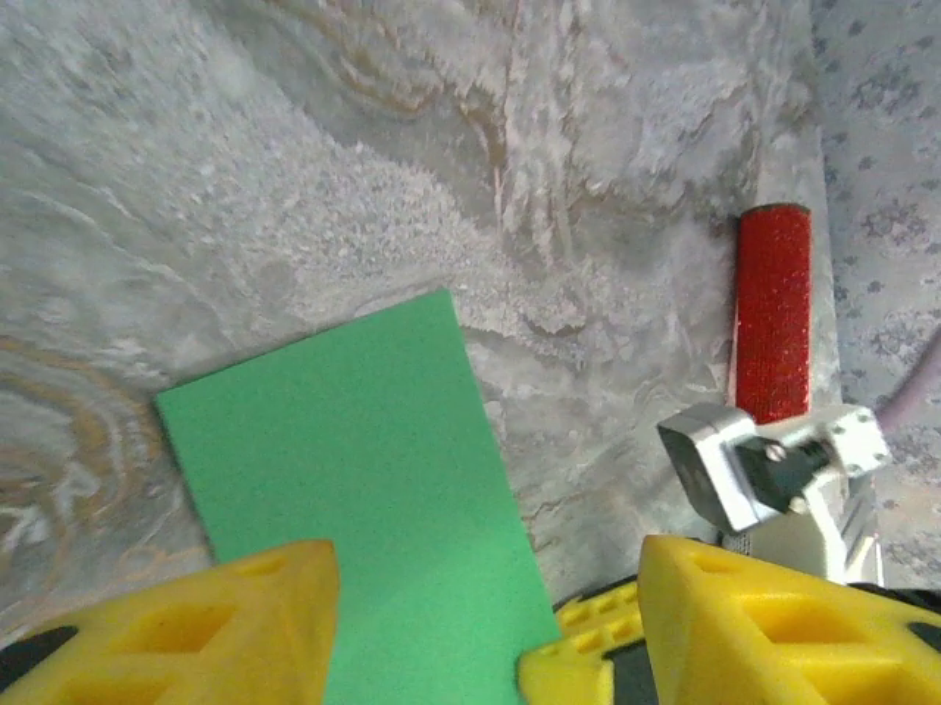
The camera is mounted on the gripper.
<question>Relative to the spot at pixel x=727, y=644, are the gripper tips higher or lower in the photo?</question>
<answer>In the photo, the gripper tips appear higher than the spot at pixel x=727, y=644.</answer>
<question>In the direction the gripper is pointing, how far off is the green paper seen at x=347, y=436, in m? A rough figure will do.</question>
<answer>That'd be 0.08 m.</answer>
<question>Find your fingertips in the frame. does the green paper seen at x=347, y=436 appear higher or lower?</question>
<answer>In the frame, the green paper seen at x=347, y=436 appears higher than the fingertips.</answer>
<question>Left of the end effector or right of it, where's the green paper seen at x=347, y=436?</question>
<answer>Left, as far as I can tell.</answer>
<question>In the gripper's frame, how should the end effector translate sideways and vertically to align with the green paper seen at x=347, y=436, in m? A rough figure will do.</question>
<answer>Shift 0.04 m left and 0.03 m down.</answer>
